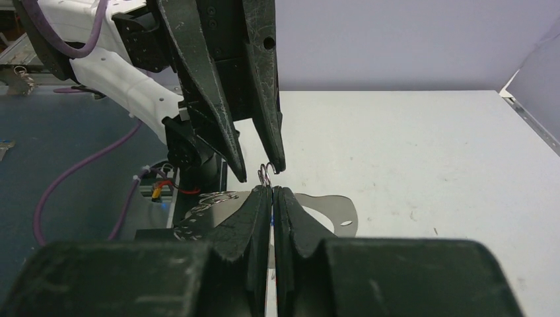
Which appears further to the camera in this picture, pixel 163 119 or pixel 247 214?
pixel 163 119

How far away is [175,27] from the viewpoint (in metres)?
0.170

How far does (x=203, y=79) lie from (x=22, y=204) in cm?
48.7

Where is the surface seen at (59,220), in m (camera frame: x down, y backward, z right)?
(0.098, -0.448, -0.346)

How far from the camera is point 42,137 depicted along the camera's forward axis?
22.17 inches

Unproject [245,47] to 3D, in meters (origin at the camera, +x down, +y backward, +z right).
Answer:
(-0.071, -0.183, -0.021)

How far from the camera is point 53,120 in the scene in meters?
0.597

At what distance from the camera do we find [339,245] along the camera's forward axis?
0.036 m

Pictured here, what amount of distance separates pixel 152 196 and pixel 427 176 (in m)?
0.503

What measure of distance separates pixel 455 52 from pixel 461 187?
14.00 inches

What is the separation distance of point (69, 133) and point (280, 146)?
58.7 cm

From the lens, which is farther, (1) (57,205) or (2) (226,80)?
(1) (57,205)

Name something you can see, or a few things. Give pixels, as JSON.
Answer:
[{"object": "thin wire split ring", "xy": [266, 174]}]

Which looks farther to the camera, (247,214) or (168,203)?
(168,203)

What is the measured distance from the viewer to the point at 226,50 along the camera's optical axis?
18.8 cm

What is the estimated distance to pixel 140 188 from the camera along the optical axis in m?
0.486

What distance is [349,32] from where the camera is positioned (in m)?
0.628

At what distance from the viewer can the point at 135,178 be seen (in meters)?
0.495
